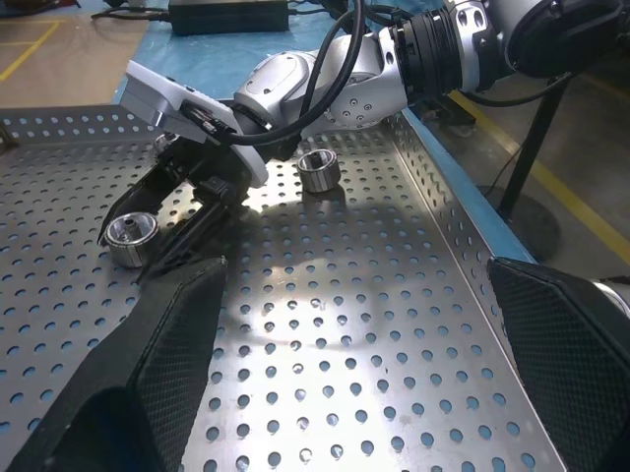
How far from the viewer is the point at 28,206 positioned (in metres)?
0.305

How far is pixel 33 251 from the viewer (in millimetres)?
270

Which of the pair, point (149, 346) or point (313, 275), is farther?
point (313, 275)

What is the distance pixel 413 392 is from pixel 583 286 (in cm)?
14.1

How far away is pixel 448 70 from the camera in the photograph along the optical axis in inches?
10.66

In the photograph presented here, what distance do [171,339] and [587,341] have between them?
0.073 meters

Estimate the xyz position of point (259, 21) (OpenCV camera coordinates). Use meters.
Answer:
(-0.101, -0.381, 0.656)

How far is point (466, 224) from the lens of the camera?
25.7cm

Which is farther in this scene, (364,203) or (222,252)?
(364,203)

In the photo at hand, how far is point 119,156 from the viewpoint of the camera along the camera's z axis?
0.361 metres

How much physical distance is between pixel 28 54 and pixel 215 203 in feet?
1.786

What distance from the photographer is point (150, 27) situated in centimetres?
67.7

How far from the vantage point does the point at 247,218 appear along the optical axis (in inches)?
11.75

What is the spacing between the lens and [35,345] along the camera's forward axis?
8.54 inches

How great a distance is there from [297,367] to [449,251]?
0.137m

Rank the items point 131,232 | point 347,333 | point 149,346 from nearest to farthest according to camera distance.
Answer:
point 149,346 < point 347,333 < point 131,232

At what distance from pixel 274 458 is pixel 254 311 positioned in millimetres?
85

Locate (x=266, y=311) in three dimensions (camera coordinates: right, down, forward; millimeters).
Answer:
(-31, 43, 235)

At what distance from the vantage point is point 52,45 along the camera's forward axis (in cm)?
59.8

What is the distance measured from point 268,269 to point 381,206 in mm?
110

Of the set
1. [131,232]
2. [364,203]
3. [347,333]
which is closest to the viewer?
[347,333]

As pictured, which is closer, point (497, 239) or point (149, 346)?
point (149, 346)

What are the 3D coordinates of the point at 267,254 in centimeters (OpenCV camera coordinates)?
(-3.5, 1.0, 27.1)
